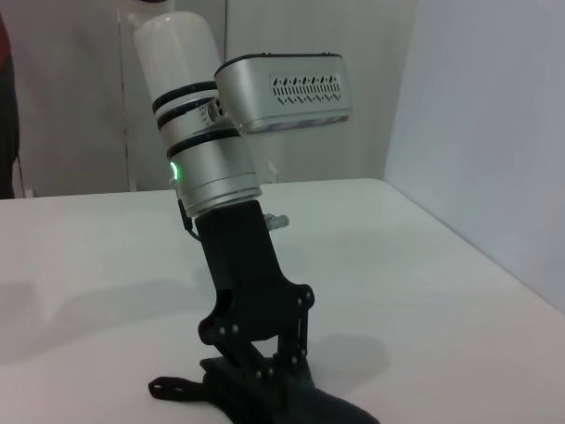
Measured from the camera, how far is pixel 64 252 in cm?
57.6

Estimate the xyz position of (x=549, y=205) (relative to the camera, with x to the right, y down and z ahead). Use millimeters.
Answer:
(271, -7, 575)

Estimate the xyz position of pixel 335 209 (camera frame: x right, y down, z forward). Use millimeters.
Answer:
(69, -4, 735)

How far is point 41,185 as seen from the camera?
1.732 meters

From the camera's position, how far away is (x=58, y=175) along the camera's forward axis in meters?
1.743

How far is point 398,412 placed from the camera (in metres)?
0.424

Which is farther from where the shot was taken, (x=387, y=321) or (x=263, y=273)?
(x=387, y=321)

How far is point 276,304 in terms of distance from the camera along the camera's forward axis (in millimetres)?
363

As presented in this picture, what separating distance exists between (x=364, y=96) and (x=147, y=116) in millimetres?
873

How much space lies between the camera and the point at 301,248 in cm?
63.4

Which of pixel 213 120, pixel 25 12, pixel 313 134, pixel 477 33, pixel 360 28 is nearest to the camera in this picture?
pixel 213 120

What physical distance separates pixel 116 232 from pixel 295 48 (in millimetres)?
877

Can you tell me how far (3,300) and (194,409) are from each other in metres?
0.215

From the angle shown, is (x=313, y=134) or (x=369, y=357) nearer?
(x=369, y=357)

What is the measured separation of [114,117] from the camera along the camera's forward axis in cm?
173.0

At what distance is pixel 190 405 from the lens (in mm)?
407

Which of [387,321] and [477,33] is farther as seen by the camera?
[477,33]

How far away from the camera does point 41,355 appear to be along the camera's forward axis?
1.446 feet

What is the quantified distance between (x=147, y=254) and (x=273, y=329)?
0.267 meters

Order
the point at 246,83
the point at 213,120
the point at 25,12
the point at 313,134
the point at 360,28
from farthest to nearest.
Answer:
the point at 25,12
the point at 313,134
the point at 360,28
the point at 213,120
the point at 246,83

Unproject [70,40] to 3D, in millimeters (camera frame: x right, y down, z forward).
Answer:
(-583, -474, 1569)

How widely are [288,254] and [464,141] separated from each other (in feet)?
0.848

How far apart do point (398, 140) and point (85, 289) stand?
0.481 meters
